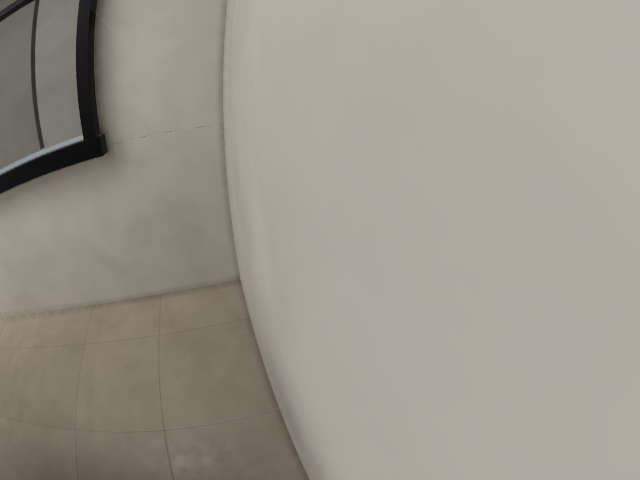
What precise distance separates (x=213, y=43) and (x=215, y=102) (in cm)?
30.3

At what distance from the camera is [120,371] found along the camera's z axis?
37.43 inches

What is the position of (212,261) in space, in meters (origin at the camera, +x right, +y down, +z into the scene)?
(-0.698, 0.140, 1.511)

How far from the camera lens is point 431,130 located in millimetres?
51

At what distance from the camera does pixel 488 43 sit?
2.9 cm

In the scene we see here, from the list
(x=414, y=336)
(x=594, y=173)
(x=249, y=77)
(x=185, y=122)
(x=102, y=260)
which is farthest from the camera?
(x=102, y=260)

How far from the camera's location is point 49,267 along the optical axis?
0.95 meters

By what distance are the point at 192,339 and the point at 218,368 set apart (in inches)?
10.08

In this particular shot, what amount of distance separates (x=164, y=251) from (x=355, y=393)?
1.55m

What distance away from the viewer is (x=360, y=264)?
0.310 feet

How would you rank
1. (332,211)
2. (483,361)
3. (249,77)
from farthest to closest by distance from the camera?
(249,77) → (332,211) → (483,361)

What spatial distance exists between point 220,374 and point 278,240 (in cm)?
121.7

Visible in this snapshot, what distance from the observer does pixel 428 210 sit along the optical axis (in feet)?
0.19

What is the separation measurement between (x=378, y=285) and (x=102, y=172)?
146.1 centimetres

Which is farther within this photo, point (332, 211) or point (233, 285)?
point (233, 285)

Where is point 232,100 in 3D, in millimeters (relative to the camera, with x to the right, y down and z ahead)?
(-213, -339, 515)

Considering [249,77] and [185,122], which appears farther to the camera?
[185,122]

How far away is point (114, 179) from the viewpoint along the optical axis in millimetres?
965

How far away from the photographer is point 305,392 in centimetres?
25.6

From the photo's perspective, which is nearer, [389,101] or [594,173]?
[594,173]

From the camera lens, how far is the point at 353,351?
113 mm

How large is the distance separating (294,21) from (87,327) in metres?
2.00

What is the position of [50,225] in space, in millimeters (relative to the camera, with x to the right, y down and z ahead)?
(-1610, -87, 855)
